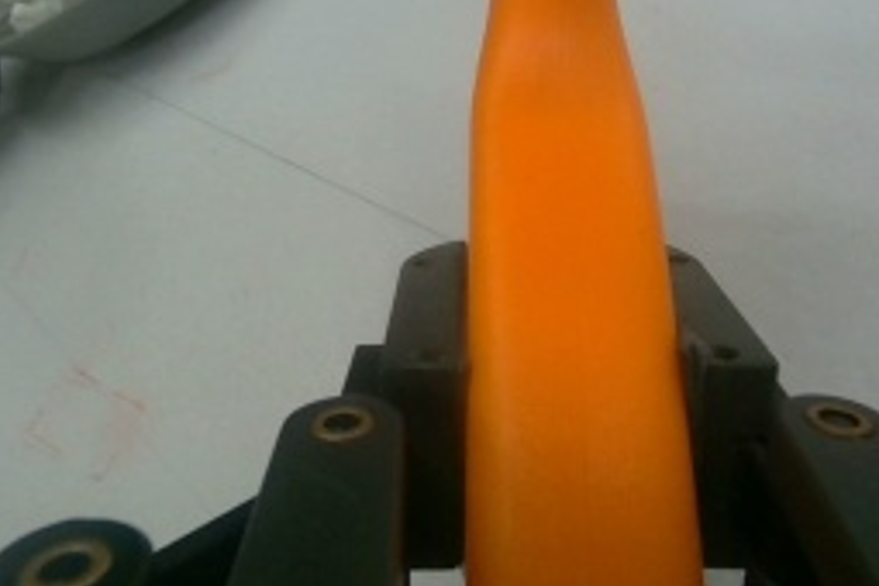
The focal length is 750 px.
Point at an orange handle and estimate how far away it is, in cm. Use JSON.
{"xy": [584, 553], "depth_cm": 6.9}
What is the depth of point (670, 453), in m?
0.075
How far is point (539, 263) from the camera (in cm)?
8.5
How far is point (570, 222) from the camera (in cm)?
8.8
